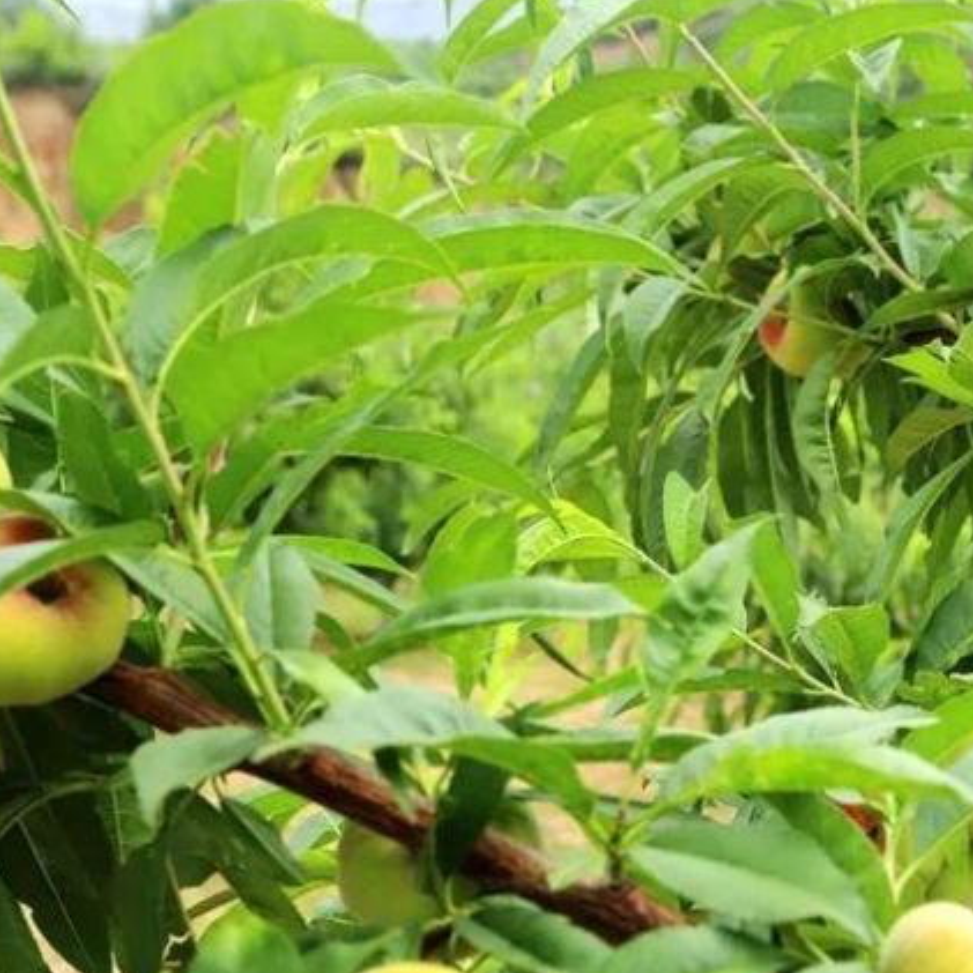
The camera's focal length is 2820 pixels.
What would you say the width of the thick woody branch near [384, 805] is? Answer in cm. Leave out the unit. 1.2
the depth at the thick woody branch near [384, 805]? Answer in cm. Leave out the unit. 74.7
